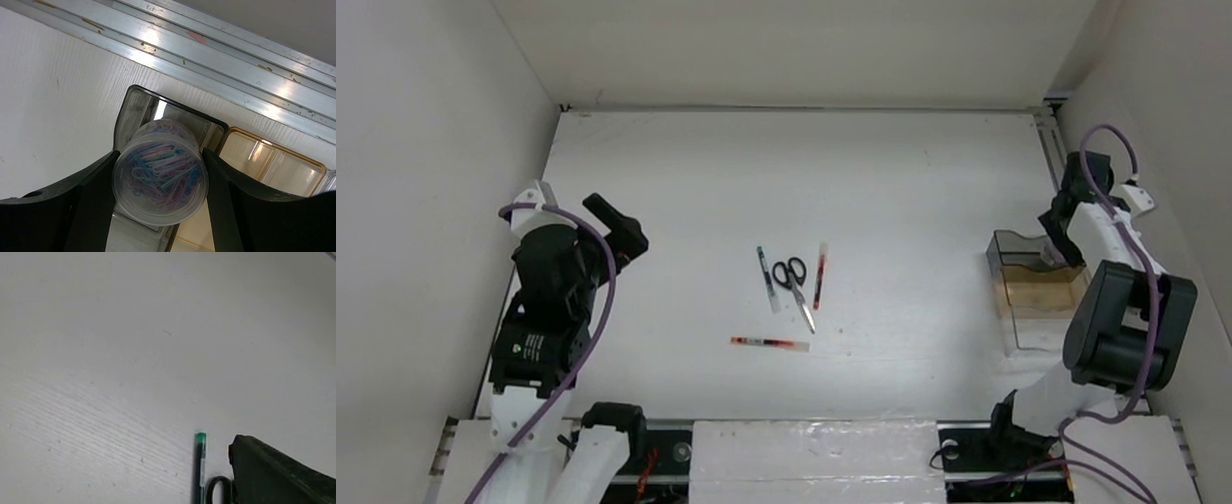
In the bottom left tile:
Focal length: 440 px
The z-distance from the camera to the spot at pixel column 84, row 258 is 46.4 cm.
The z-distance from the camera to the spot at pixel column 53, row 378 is 41.2 cm.
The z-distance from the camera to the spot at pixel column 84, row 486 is 40.2 cm.
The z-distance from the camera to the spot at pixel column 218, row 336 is 53.7 cm.
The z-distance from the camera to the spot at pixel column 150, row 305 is 49.5 cm.
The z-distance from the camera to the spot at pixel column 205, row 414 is 49.8 cm.
